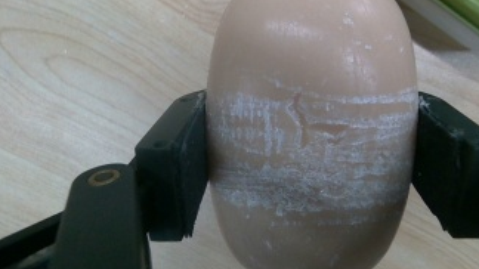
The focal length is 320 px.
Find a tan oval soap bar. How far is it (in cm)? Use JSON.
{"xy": [311, 105], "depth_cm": 7.0}
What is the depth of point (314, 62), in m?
0.067
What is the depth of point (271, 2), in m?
0.070
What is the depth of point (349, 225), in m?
0.078
